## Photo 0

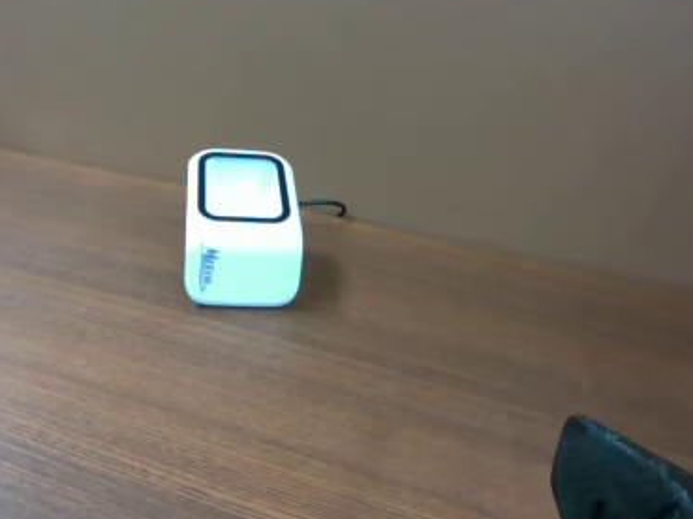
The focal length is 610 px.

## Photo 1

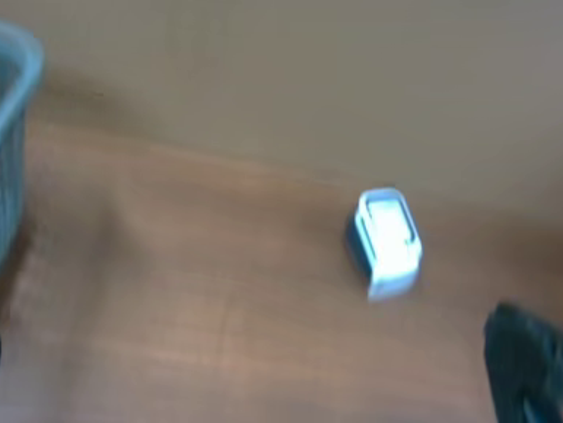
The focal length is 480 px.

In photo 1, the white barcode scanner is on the right.
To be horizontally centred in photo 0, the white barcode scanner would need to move right.
